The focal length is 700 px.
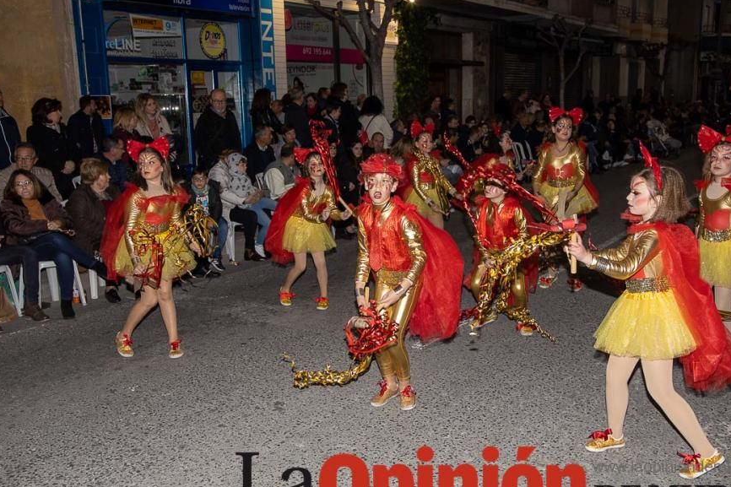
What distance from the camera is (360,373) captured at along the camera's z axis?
15.8 feet

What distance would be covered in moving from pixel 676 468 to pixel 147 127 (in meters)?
8.22

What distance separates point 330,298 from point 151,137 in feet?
12.9

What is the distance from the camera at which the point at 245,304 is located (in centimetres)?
777

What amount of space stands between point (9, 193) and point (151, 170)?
2656 millimetres

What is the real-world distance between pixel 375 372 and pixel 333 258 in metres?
4.33

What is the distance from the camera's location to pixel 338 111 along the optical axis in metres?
12.5

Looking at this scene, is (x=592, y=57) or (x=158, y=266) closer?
(x=158, y=266)

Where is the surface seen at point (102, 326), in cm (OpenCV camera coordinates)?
(-265, 83, 712)

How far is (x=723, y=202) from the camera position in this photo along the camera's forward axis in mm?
5409

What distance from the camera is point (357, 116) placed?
13558mm

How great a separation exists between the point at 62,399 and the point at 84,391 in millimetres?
182

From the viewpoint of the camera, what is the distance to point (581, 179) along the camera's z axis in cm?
775

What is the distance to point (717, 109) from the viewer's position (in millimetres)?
35832

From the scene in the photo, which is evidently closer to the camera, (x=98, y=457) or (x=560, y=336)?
(x=98, y=457)

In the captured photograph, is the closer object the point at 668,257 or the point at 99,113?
the point at 668,257

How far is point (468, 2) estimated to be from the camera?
2048cm

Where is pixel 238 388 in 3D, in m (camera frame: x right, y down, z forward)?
(-0.98, 1.12, 5.42)

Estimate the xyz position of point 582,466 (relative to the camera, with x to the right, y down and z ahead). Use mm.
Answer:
(1281, 1314, 4134)

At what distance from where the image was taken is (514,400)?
16.7 feet

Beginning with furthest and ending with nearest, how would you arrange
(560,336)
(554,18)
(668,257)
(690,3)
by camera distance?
(690,3) → (554,18) → (560,336) → (668,257)

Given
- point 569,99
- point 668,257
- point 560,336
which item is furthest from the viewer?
point 569,99

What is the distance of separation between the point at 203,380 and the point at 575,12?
27555 mm
